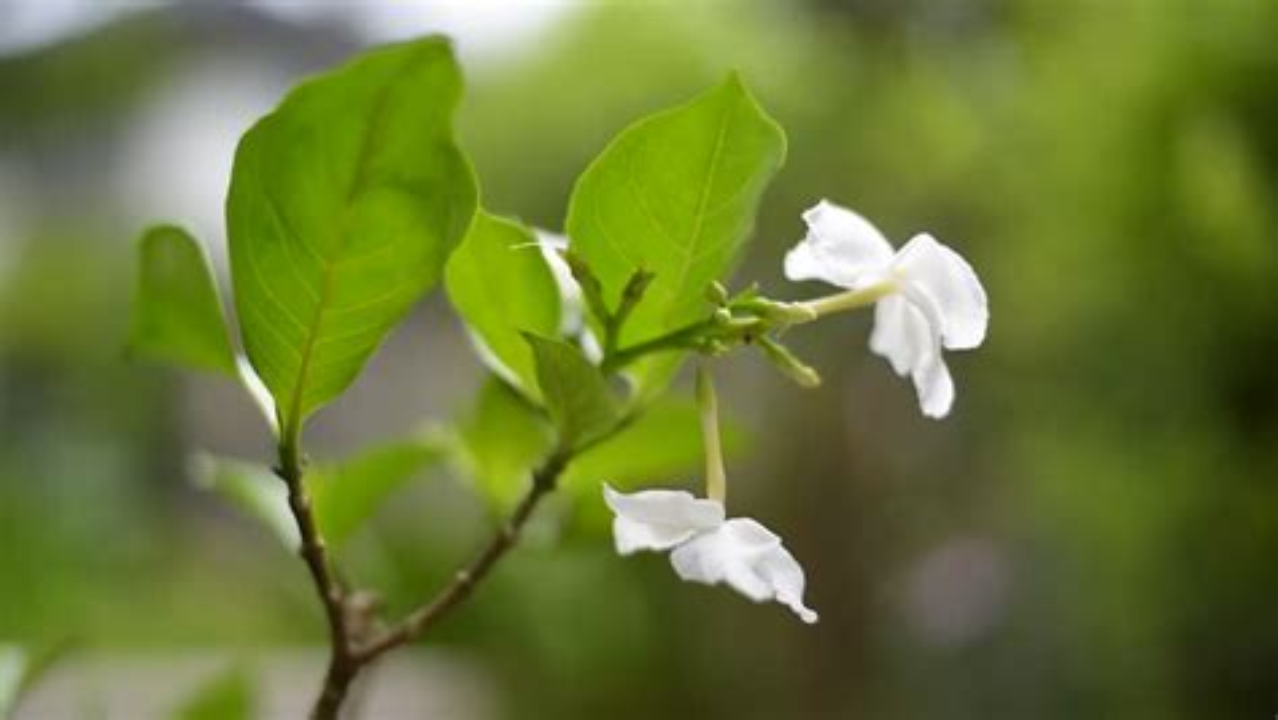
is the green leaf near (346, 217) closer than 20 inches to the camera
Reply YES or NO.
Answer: YES
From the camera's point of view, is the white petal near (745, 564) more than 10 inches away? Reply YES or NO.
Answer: NO
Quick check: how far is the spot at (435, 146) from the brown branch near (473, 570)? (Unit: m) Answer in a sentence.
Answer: A straight line from the spot at (435, 146) to the brown branch near (473, 570) would be 0.069 metres long.
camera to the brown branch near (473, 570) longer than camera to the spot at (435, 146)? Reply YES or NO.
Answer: YES
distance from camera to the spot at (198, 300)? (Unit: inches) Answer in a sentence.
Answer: The distance between the lens and the spot at (198, 300) is 10.6 inches.
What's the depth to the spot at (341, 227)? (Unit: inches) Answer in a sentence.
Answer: The spot at (341, 227) lies at roughly 8.8 inches from the camera.
